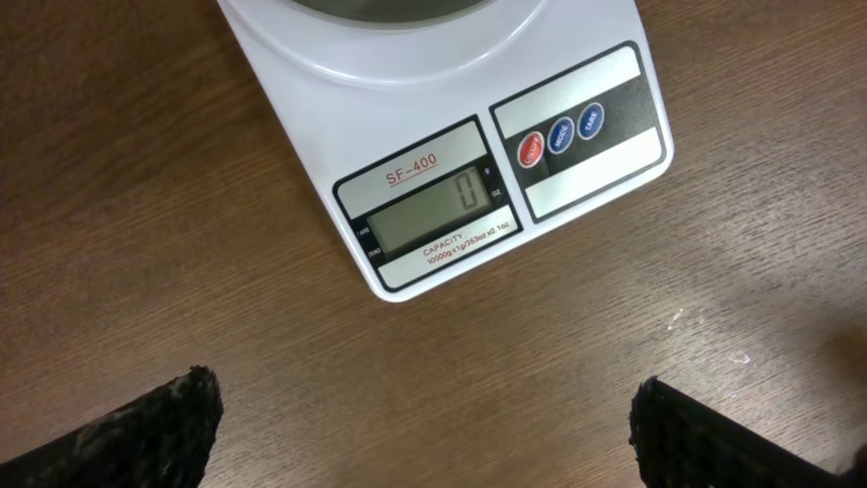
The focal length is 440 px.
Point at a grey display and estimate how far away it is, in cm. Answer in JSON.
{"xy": [455, 201], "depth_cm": 19.1}
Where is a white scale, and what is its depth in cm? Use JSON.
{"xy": [474, 119], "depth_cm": 18.2}
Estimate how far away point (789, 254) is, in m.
0.23
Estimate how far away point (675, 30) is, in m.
0.20
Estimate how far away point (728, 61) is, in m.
0.21
